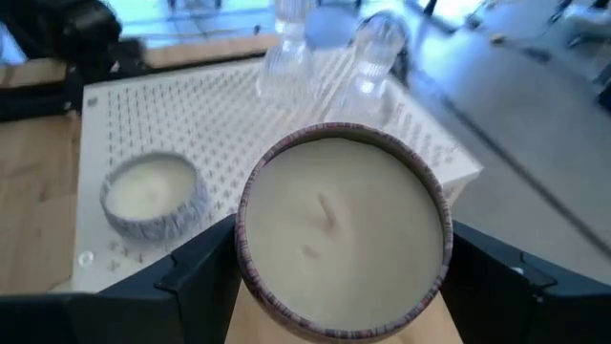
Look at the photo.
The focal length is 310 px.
Question: How far do the arm's fingertips sit from the round candle cup at x=345, y=227?
Answer: 24 mm

Question: Give me the side offset to the patterned holder at x=353, y=132, measured from the fingertips.
Answer: 2 mm right

